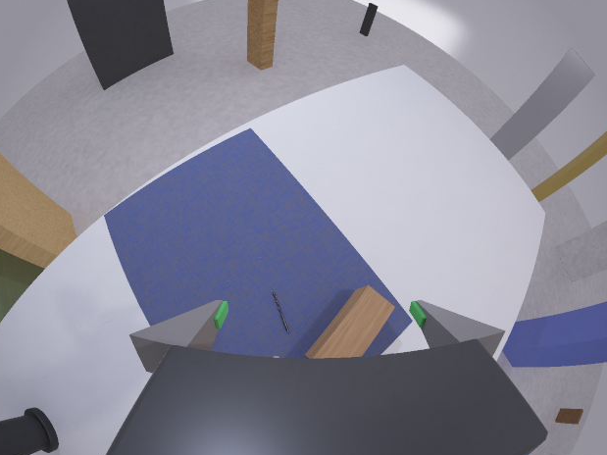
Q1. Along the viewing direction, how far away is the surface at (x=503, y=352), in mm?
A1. 1151 mm

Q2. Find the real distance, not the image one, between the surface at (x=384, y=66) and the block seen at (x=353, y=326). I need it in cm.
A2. 278.6 cm

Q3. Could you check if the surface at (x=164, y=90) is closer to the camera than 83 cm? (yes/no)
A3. no

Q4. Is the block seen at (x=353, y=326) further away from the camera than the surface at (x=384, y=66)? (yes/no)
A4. no

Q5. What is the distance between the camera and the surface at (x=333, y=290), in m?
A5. 0.327 m

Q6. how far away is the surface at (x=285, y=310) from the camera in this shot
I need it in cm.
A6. 30.8 cm

